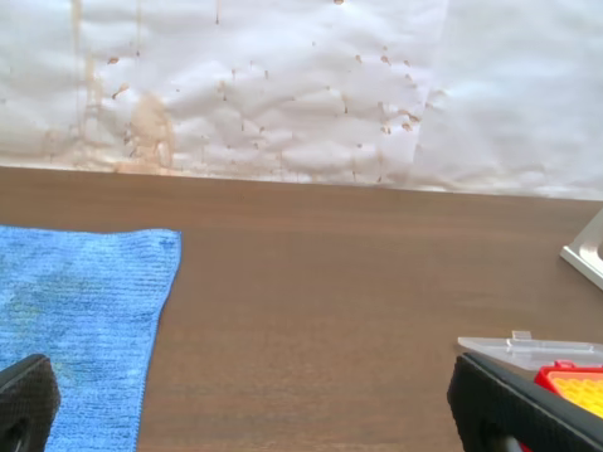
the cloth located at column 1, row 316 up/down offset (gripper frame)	14 cm down
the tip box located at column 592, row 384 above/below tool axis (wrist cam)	12 cm down
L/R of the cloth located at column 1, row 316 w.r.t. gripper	Left
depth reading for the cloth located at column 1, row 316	33 cm
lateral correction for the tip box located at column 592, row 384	Right
